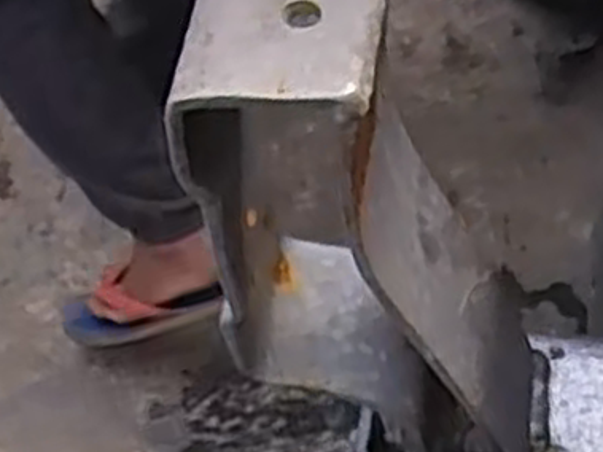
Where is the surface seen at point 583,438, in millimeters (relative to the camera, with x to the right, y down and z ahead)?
(96, 72, 388)

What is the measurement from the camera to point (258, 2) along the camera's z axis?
0.243 m

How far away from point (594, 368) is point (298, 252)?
0.395 feet

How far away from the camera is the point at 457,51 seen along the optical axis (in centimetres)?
177.7

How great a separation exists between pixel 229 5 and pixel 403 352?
143 mm

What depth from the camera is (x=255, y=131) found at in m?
0.286

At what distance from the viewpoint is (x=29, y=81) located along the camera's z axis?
1.204 metres

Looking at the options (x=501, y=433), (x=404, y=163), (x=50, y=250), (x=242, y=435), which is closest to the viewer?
(x=404, y=163)

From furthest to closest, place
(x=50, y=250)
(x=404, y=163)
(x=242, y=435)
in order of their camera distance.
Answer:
(x=50, y=250), (x=242, y=435), (x=404, y=163)

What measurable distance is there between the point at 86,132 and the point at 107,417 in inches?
15.56

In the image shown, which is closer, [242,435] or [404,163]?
[404,163]

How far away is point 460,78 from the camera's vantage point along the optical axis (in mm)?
1734

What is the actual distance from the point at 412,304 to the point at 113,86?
975 millimetres

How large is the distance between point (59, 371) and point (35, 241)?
23.3cm

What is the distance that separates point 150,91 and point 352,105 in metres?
1.030

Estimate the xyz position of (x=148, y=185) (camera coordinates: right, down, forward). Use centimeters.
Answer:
(-16.7, -4.5, 126.7)

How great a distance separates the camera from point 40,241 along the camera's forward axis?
162.8 centimetres

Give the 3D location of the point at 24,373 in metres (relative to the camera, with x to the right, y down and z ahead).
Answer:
(-0.354, 0.188, 1.494)

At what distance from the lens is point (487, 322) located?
0.347m

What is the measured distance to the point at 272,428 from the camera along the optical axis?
141.9 cm

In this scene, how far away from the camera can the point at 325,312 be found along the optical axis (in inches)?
13.69

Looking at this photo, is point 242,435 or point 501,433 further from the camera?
point 242,435
